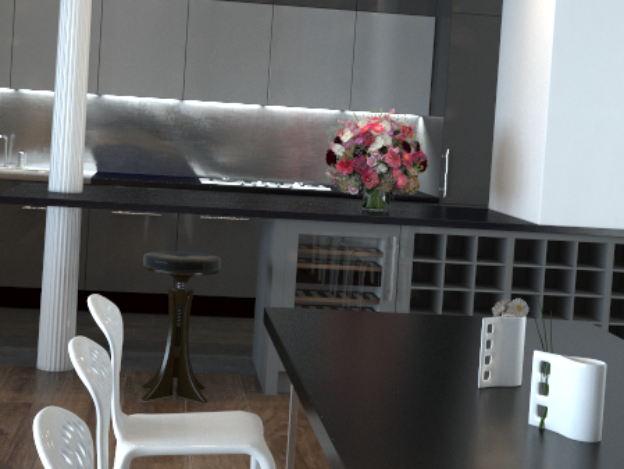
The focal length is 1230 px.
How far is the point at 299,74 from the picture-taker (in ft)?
28.8

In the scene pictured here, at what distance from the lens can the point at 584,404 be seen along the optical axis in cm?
280

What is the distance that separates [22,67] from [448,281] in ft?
11.9

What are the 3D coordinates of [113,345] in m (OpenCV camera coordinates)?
(-0.57, 0.32, 3.55)

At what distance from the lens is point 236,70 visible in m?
8.71

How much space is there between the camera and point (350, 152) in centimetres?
639

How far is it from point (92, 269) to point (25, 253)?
0.45 metres

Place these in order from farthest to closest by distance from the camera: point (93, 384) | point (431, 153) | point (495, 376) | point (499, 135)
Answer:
1. point (431, 153)
2. point (499, 135)
3. point (495, 376)
4. point (93, 384)

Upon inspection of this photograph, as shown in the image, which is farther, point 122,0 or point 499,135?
point 122,0

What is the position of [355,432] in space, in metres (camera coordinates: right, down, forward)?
(0.10, 0.44, 2.76)

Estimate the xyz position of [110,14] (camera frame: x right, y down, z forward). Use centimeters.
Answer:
(-141, -154, 856)

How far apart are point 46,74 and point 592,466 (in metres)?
6.63

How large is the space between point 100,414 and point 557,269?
13.9ft

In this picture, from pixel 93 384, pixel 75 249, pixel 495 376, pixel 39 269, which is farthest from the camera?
pixel 39 269

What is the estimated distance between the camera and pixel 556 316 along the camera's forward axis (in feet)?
21.5

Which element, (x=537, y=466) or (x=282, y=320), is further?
(x=282, y=320)

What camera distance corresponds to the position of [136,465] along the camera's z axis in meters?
4.92

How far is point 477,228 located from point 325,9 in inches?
119

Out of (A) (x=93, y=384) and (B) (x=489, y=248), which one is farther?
(B) (x=489, y=248)

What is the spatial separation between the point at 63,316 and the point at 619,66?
10.4 feet

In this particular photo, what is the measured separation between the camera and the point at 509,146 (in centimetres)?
692

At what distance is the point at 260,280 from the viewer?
22.6ft

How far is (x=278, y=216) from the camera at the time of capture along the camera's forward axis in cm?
615
